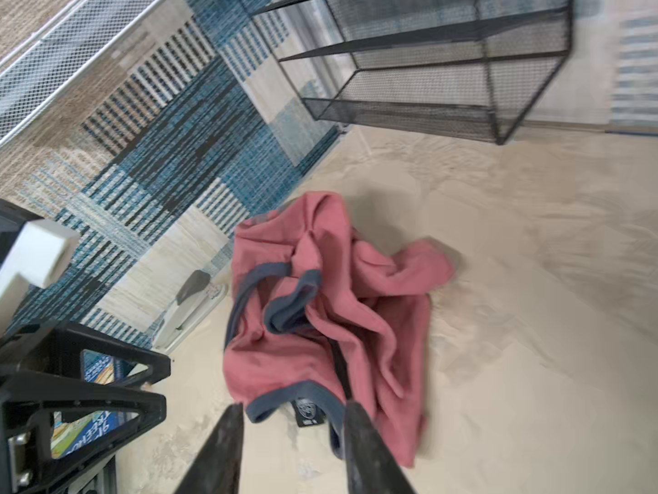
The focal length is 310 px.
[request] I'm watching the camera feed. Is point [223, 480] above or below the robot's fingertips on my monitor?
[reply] Below.
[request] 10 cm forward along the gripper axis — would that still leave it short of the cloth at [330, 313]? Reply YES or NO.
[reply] YES.
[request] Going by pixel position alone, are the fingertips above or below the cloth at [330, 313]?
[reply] Below.
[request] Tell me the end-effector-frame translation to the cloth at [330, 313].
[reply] 4.1 cm right, 11.6 cm down, 19.5 cm forward.
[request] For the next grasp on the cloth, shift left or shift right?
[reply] Right.
